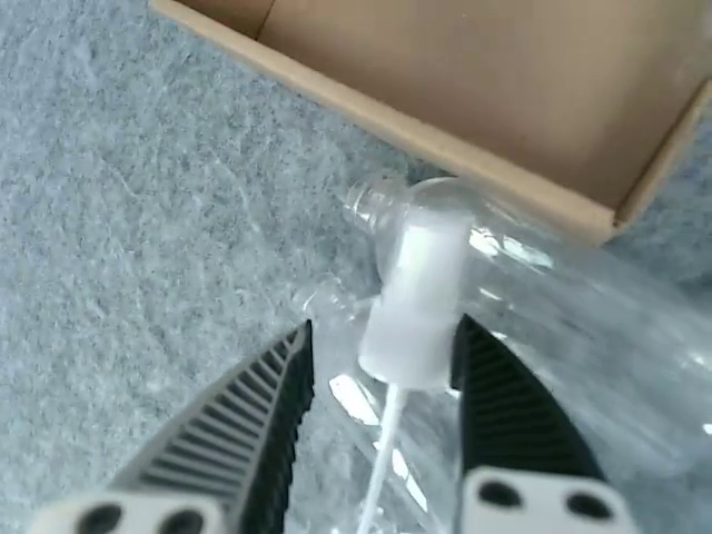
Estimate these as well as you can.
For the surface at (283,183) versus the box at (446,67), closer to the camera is the box at (446,67).
